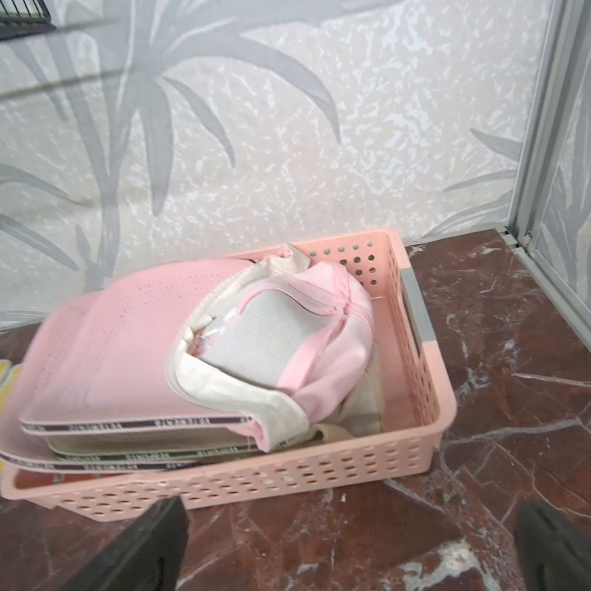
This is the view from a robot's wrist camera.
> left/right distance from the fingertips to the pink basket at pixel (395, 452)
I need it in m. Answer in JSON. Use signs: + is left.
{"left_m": -0.031}
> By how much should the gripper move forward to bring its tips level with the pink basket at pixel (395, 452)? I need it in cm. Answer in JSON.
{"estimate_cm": 11.1}
